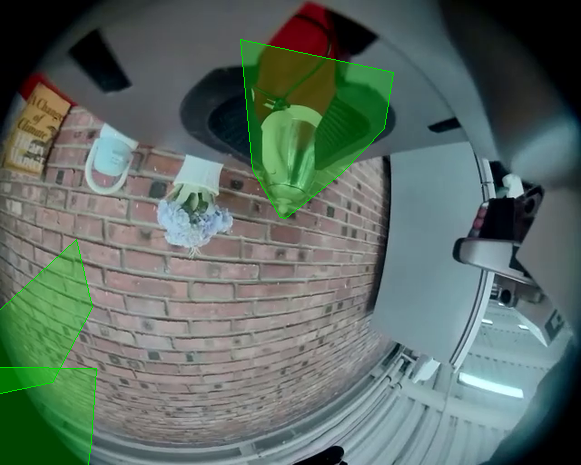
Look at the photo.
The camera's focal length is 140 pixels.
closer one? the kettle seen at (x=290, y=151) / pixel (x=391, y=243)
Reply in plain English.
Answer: The kettle seen at (x=290, y=151) is closer.
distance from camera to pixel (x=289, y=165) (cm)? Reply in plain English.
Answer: 25.2 cm from the camera.
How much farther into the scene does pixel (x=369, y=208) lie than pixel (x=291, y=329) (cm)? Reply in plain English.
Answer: Roughly 21.7 cm farther from the camera.
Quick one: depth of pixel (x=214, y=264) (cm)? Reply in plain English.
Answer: Its depth is about 31.5 cm.
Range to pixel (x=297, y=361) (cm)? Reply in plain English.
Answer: It's roughly 47.5 cm from the lens.
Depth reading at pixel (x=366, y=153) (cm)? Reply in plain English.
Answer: That's 6.5 cm.
